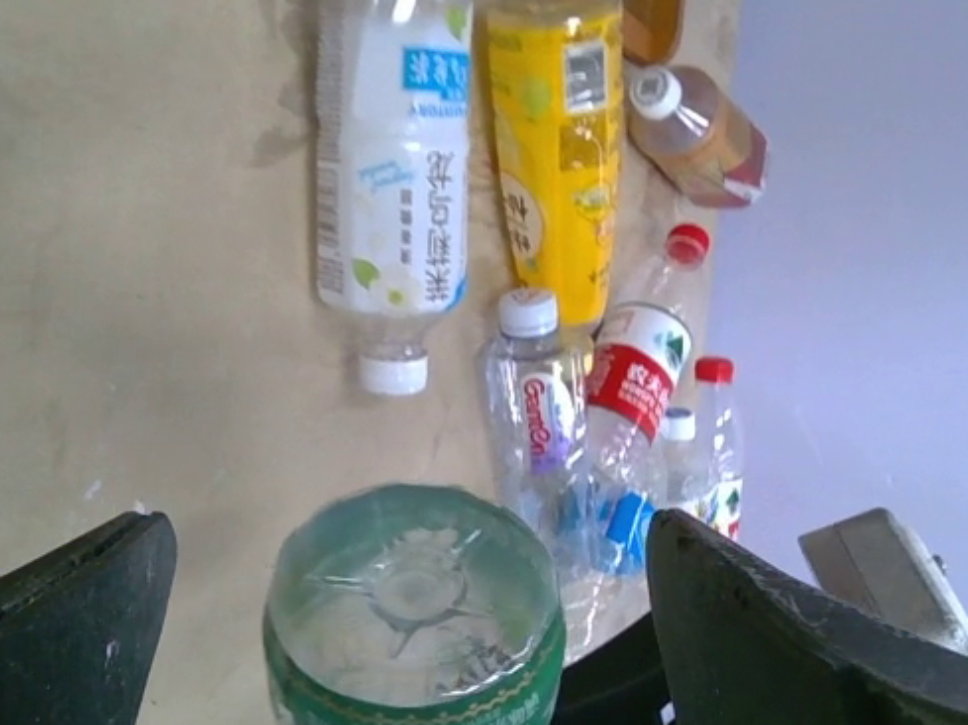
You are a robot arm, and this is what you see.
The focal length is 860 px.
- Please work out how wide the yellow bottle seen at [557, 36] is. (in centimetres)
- 6.4 cm
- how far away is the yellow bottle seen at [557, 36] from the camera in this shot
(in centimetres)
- 40.5 cm
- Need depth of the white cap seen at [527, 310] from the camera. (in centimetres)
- 46.5 cm
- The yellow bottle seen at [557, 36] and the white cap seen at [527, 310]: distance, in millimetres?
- 139 mm
